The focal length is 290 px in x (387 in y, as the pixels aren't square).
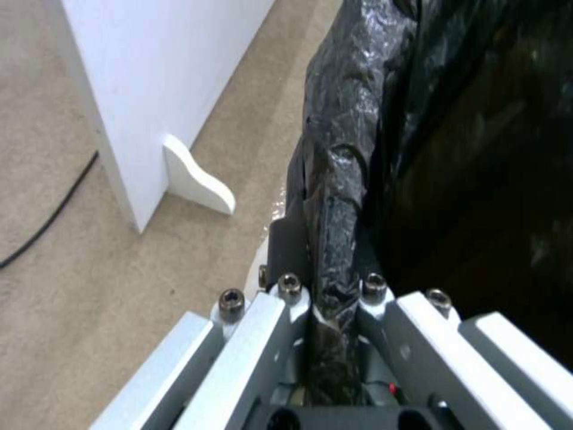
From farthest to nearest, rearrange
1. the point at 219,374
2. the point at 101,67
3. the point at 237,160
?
the point at 237,160 → the point at 101,67 → the point at 219,374

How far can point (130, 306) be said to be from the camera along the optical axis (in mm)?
495

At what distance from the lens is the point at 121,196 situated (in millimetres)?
473

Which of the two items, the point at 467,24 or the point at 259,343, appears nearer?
the point at 259,343

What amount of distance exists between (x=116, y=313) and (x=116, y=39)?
32.3 centimetres

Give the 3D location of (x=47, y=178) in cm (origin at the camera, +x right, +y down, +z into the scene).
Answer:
(-48.0, -5.3, 58.1)

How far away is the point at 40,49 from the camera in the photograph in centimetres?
74.7

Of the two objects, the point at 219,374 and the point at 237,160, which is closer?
the point at 219,374

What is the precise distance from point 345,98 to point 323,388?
0.078 metres

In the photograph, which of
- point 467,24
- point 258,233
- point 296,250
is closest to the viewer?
point 296,250

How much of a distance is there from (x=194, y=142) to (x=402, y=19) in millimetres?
625

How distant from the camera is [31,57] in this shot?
728 mm

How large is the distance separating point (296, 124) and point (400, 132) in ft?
2.116

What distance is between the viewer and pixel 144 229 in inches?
22.18

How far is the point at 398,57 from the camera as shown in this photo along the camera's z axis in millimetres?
121

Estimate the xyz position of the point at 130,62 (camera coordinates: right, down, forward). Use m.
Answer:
(-0.214, -0.156, 0.396)

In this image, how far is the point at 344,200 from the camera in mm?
101

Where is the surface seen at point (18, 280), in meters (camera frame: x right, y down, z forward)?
(-0.450, 0.084, 0.485)

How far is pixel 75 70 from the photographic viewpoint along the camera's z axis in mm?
325

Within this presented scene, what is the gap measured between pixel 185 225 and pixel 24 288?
267mm

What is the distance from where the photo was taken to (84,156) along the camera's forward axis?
620mm

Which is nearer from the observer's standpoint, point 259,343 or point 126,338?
point 259,343

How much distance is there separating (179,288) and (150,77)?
27.0cm
